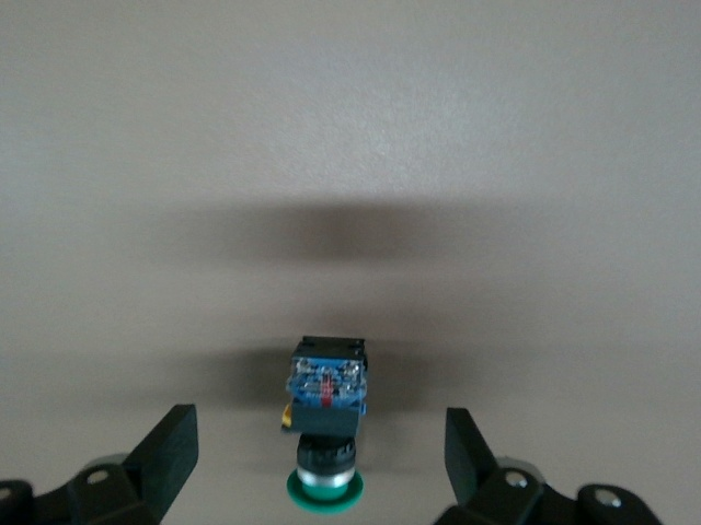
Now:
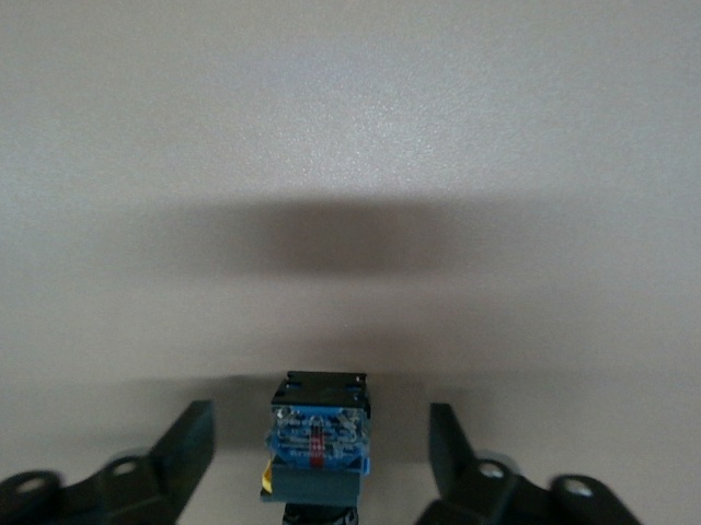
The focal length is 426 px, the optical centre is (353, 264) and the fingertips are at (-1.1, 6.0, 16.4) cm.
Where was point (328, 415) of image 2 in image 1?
[336, 365]
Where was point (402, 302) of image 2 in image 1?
[398, 284]
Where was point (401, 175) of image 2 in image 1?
[398, 183]
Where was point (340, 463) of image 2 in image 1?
[343, 403]
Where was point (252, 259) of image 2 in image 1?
[266, 252]
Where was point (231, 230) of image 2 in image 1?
[248, 227]
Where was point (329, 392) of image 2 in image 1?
[336, 350]
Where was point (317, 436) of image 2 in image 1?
[326, 382]
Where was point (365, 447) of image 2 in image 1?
[363, 392]
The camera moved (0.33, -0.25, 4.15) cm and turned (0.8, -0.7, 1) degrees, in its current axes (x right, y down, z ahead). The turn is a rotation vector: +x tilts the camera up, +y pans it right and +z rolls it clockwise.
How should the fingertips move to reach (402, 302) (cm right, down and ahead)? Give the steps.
Match in image 1: (398, 284)
Lens distortion: small
Without the rotation = (398, 284) rotated by (-0.8, 0.7, -1) degrees = (404, 289)
Shift in y = 289 - 302 = -13 px
Pixels from centre = 289 - 264 = 25 px
Depth = (focal length * move down - pixels from centre * move ahead) / shift = (426 * (-0.25) - 25 * 4.15) / (-13) = (-106.5 - 103.75) / (-13) = -210.25 / (-13) = 16.2 cm
Right of the camera = (x - centre x) * depth / focal length = (402 - 353) * 16.2 / 426 = 1.9 cm
Down from the camera = (y - centre y) * depth / focal length = (302 - 264) * 16.2 / 426 = 1.4 cm
From the fingertips = (right, down, depth) - fingertips = (1.9, 1.4, 16.2) - (-1.1, 6.0, 16.4) = (3.0, -4.6, -0.2) cm
Between the fingers? no
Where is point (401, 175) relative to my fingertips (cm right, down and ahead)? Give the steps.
Match in image 1: (398, 183)
Lens distortion: small
Without the rotation = (398, 183) rotated by (-0.8, 0.7, -1) degrees = (402, 188)
Shift in y = 188 - 175 = 13 px
Pixels from centre = 188 - 264 = -76 px
Depth = (focal length * move down - pixels from centre * move ahead) / shift = (426 * (-0.25) - (-76) * 4.15) / 13 = (-106.5 - (-315.4)) / 13 = 208.9 / 13 = 16.1 cm
Right of the camera = (x - centre x) * depth / focal length = (401 - 353) * 16.1 / 426 = 1.8 cm
Down from the camera = (y - centre y) * depth / focal length = (175 - 264) * 16.1 / 426 = -3.4 cm
From the fingertips = (right, down, depth) - fingertips = (1.8, -3.4, 16.1) - (-1.1, 6.0, 16.4) = (2.9, -9.4, -0.3) cm
Between the fingers? no
